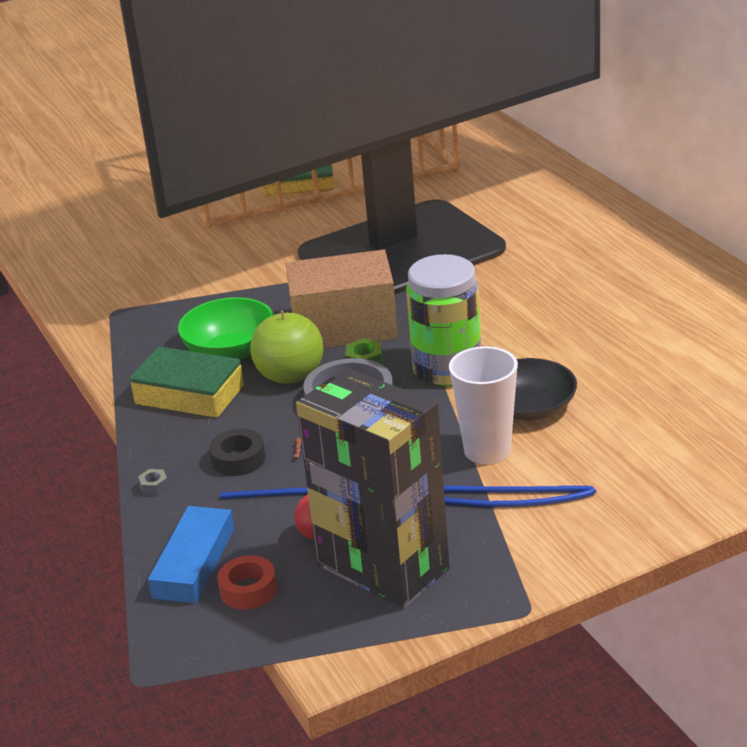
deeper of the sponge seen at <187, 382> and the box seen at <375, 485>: the sponge
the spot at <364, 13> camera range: 1.70 m
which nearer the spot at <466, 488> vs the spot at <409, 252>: the spot at <466, 488>
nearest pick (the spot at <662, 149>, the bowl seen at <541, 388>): the bowl seen at <541, 388>
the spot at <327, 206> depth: 2.00 m
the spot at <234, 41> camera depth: 1.63 m
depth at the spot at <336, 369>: 1.64 m
